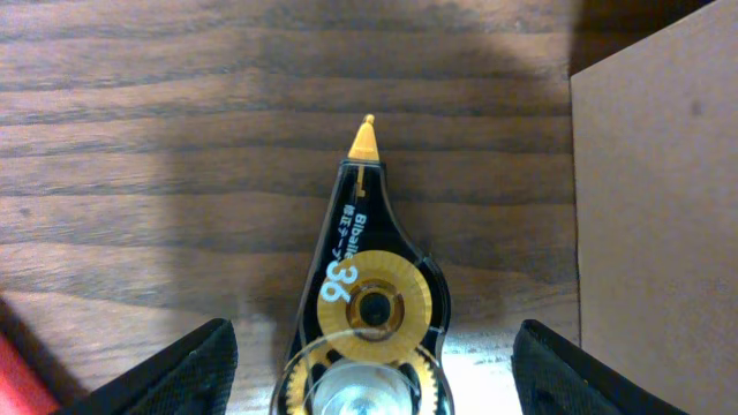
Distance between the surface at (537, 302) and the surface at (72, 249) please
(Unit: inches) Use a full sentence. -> From the surface at (537, 302) to the surface at (72, 249) it is 5.2 inches.
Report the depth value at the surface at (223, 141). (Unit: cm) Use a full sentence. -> In camera coordinates, the surface at (223, 141) has a depth of 10.2 centimeters.
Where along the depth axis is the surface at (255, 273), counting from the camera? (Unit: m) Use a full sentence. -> The distance from the camera to the surface at (255, 273) is 0.105 meters.
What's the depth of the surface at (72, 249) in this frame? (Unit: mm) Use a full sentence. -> The surface at (72, 249) has a depth from the camera of 104 millimeters.
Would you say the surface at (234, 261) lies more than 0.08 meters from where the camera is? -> yes
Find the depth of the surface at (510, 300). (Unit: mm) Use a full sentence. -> The surface at (510, 300) sits 107 millimeters from the camera.
